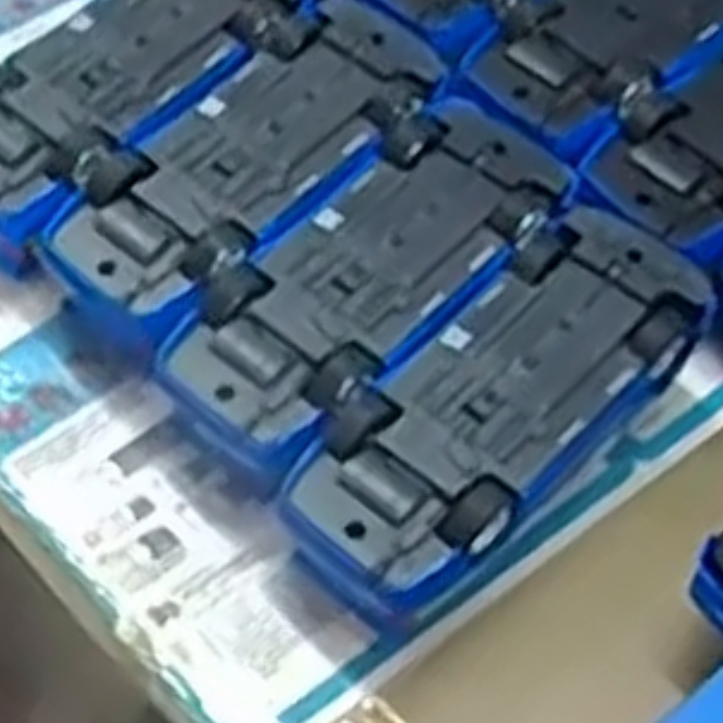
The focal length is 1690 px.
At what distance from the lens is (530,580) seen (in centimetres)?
46.8

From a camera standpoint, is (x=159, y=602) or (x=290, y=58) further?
(x=290, y=58)

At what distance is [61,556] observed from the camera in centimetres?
45.5

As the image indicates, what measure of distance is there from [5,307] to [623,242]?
18.0 centimetres

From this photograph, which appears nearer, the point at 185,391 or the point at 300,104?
the point at 185,391

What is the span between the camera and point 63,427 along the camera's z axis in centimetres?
47.9

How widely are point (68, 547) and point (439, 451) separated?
0.348 ft

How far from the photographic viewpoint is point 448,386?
446 millimetres

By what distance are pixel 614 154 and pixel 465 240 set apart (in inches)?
2.33

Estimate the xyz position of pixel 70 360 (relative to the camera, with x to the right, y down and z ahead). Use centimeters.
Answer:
(-8.5, 0.0, 49.1)

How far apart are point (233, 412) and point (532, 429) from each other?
78mm

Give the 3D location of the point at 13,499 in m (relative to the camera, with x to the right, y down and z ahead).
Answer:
(-0.097, 0.038, 0.465)

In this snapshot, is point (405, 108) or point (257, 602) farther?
point (405, 108)

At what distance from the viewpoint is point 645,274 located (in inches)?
18.26

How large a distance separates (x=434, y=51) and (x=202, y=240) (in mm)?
103

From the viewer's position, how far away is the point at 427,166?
1.606 feet

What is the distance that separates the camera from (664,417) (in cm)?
49.2

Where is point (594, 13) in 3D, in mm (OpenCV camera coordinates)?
(71, -107, 535)

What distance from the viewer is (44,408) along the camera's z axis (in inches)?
18.99

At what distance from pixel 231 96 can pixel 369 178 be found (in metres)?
0.051

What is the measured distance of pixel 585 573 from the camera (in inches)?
18.44
